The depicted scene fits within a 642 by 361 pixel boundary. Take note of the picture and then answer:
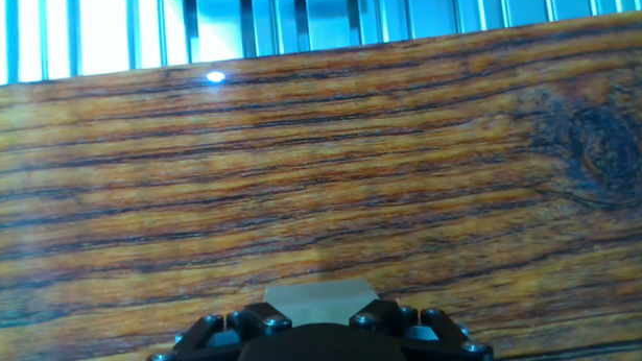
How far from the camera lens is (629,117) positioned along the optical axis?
0.373m

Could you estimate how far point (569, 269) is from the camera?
0.354 m

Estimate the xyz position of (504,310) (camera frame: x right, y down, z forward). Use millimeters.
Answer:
(135, 95, 345)

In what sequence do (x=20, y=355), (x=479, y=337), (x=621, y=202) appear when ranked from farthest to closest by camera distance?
1. (x=621, y=202)
2. (x=479, y=337)
3. (x=20, y=355)

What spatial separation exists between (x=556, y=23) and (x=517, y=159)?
0.116 metres

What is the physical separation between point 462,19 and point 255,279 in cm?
25.3

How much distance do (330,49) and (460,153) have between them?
125mm

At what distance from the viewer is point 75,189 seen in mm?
319

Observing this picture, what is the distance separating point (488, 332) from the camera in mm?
342

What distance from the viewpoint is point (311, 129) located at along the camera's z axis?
0.342m

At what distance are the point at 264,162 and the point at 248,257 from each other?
0.221ft

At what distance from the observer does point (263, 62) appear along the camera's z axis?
344mm

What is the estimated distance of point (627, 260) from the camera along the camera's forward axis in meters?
0.361

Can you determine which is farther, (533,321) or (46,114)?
(533,321)

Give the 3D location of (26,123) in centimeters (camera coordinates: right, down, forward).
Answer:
(-19.7, -3.8, 32.0)

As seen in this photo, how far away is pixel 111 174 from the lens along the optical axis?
323mm

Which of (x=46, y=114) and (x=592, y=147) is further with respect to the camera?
(x=592, y=147)

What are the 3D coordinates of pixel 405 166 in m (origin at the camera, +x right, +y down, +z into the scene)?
(0.063, -0.010, 0.347)

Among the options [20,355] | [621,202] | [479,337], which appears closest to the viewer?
[20,355]

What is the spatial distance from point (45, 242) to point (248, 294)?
0.137m

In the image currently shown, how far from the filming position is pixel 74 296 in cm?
31.2

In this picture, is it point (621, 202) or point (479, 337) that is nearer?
point (479, 337)

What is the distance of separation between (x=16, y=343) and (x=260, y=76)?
238mm
